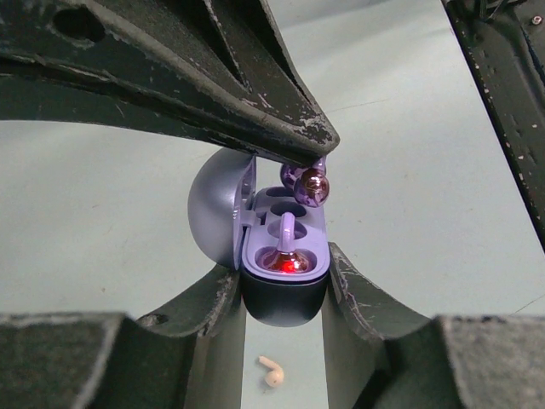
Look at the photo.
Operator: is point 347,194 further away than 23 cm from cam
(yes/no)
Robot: yes
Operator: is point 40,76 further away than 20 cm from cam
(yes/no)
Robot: no
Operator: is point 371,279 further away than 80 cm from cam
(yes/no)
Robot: no
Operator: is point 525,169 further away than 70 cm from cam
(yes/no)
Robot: no
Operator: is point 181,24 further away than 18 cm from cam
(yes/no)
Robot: no
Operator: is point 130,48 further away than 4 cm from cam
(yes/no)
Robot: yes
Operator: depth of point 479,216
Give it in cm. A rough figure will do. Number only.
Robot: 35
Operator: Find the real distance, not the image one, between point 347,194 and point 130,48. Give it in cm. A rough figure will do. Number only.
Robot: 32
